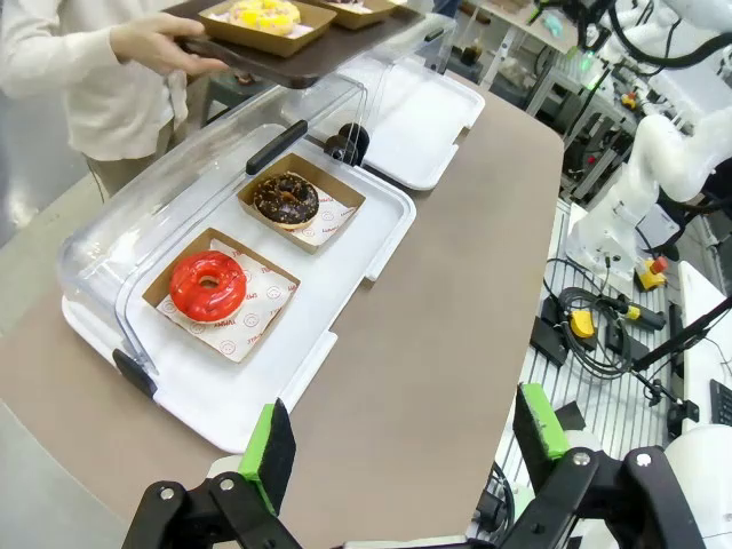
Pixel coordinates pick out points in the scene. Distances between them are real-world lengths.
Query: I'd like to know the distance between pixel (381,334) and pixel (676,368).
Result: roughly 0.870m
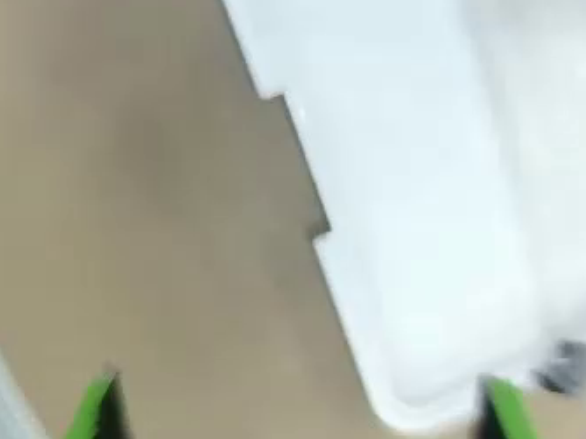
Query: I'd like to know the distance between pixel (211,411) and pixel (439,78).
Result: roughly 0.299m
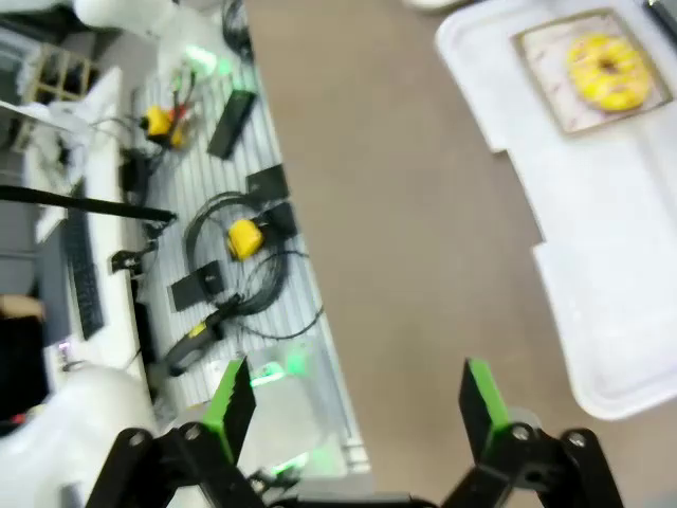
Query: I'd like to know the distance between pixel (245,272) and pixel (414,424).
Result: roughly 0.417m
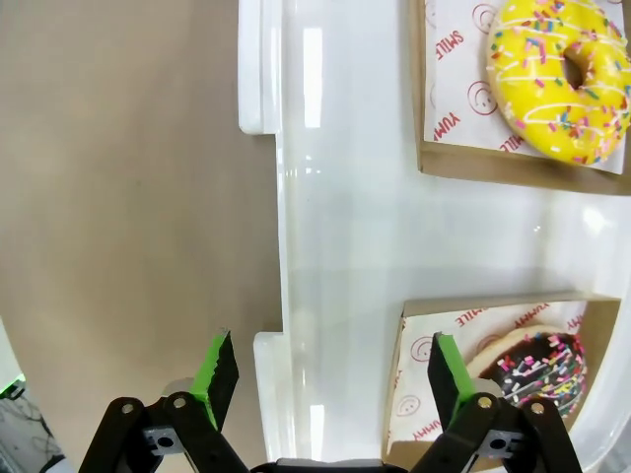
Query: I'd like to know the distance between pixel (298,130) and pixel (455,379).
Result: roughly 0.128m
